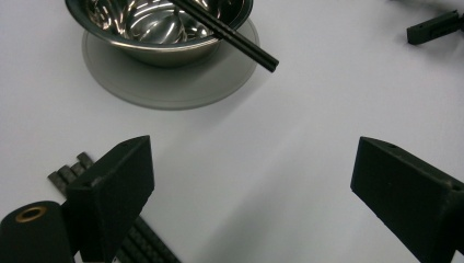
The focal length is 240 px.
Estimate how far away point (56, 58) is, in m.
0.20
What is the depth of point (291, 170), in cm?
17.7
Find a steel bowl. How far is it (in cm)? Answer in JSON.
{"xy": [105, 16], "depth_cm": 19.4}
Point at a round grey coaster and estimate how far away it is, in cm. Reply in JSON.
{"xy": [188, 87], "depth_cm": 19.6}
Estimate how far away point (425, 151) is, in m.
0.20
